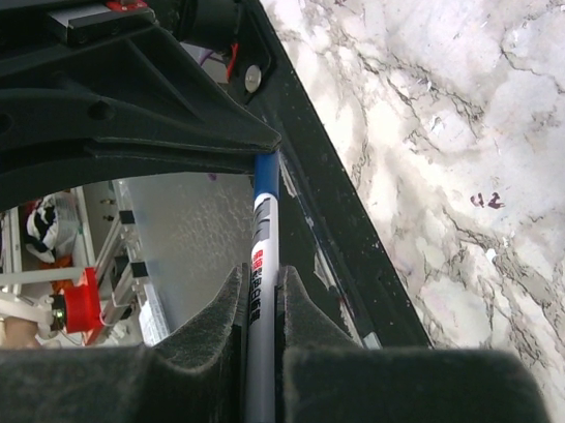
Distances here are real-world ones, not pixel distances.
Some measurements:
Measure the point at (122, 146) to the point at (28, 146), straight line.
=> The point at (122, 146) and the point at (28, 146) are 3.3 cm apart.
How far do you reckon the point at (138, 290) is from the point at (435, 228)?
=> The distance of the point at (138, 290) from the point at (435, 228) is about 63.7 cm.
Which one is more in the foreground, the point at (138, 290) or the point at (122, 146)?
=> The nearer to the camera, of the point at (138, 290) and the point at (122, 146), is the point at (122, 146).
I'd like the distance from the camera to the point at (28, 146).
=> The point at (28, 146) is at a depth of 15.0 cm.
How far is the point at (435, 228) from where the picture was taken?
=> From where the picture was taken, the point at (435, 228) is about 28.7 cm away.
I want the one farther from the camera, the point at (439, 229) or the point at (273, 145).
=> Ranking the point at (439, 229) and the point at (273, 145) by depth, the farther comes out as the point at (439, 229).
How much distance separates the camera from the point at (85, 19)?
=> The distance from the camera to the point at (85, 19) is 15.8 cm.
